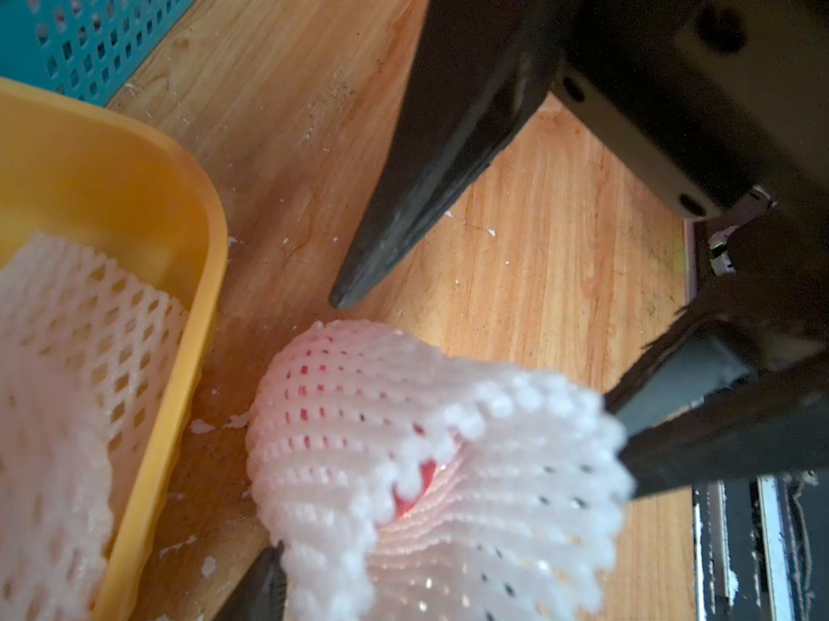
### If the blue basket located at (72, 47) were pushed a little toward the right edge of the frame, would it get farther from the centre? Return JSON.
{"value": "no"}

### Pulling the yellow tray located at (80, 174) toward the side edge of the photo it's farthest from: left or right? Return JSON.
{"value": "right"}

